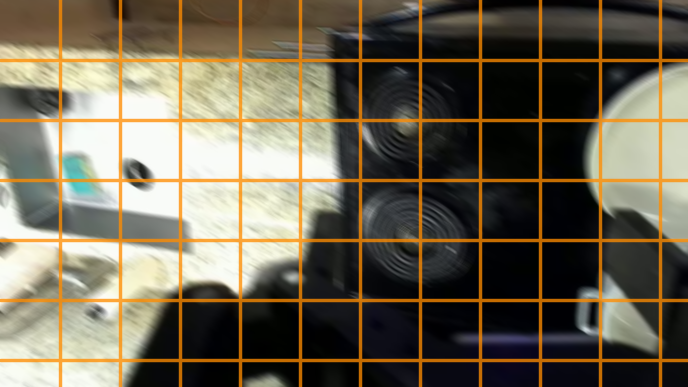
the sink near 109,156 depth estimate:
1331 mm
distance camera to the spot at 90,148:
1337 mm
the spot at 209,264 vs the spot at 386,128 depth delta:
320 mm
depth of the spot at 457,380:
75 mm
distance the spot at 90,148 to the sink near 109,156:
55 mm
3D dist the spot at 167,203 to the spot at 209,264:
255 mm
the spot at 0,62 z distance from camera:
1134 mm
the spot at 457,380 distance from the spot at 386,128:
801 mm
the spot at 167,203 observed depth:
1338 mm
